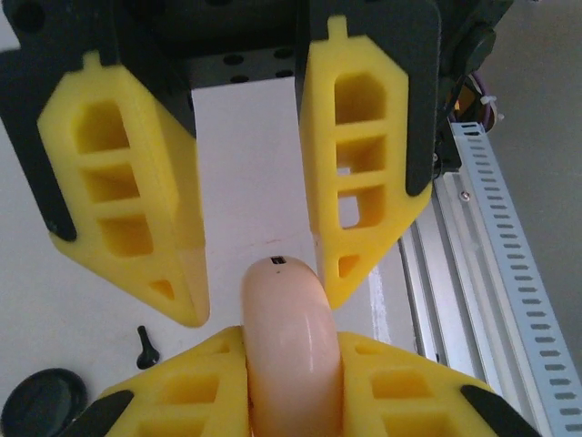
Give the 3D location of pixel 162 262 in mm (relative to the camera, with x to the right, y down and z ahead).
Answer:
(-30, 10, 82)

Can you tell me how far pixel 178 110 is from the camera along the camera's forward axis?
0.347ft

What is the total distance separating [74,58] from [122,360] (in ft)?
0.83

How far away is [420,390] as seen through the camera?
0.212 feet

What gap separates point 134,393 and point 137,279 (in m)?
0.03

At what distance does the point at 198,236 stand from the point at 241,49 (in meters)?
0.06

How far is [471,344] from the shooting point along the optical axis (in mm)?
296

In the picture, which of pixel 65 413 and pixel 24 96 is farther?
pixel 65 413

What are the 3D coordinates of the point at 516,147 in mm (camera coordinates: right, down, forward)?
(260, -82, 411)

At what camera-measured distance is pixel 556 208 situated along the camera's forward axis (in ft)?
1.22

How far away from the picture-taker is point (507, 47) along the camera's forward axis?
19.69 inches

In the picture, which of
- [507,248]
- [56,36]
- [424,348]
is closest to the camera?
[56,36]

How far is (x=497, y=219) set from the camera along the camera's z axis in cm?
35.7

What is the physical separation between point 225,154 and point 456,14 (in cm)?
23.7

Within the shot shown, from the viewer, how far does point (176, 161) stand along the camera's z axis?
0.09m

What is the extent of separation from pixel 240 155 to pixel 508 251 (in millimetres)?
279

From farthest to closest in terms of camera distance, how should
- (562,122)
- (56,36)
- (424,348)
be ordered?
1. (562,122)
2. (424,348)
3. (56,36)

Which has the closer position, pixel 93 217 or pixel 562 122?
pixel 93 217

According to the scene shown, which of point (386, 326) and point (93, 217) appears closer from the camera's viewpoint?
point (93, 217)

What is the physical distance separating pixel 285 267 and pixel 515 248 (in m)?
0.34

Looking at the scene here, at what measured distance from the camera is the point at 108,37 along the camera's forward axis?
6.8 centimetres

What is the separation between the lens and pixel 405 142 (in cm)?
7.6

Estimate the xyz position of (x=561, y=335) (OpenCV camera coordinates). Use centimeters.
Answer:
(23.5, 10.2, 30.7)
